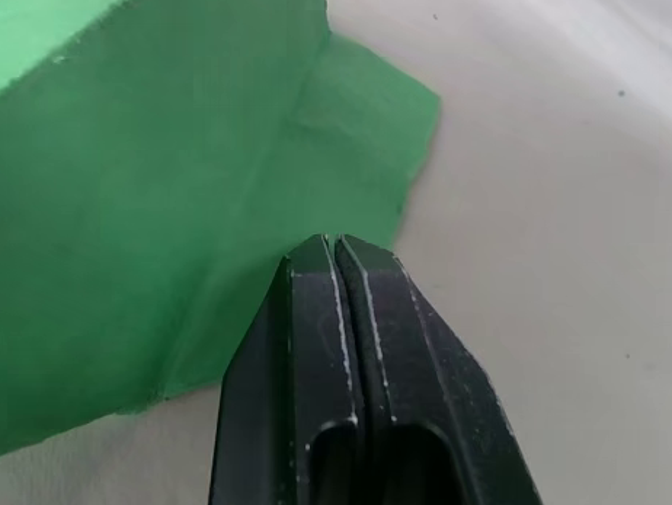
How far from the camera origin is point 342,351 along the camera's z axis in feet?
0.211

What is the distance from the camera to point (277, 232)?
10.2 cm

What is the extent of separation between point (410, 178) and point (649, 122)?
94 millimetres

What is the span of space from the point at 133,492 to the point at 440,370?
45 millimetres

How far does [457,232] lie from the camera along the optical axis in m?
0.120

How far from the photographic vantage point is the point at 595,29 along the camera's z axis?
0.193 metres

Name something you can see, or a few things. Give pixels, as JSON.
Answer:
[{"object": "raised wall", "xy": [69, 205]}]

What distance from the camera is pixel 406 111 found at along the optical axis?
130 millimetres

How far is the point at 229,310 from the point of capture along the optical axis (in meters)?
0.091

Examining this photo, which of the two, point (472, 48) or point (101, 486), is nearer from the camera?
point (101, 486)

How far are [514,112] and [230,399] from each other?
117 mm

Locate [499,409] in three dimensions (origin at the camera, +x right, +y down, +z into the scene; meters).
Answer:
(0.017, 0.017, 0.064)

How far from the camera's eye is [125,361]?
7.9cm

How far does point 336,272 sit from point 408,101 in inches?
2.83

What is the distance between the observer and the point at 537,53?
172 mm

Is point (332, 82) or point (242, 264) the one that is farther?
point (332, 82)

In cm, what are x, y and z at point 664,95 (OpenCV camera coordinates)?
(10.2, -5.0, 18.5)

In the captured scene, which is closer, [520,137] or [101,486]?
[101,486]
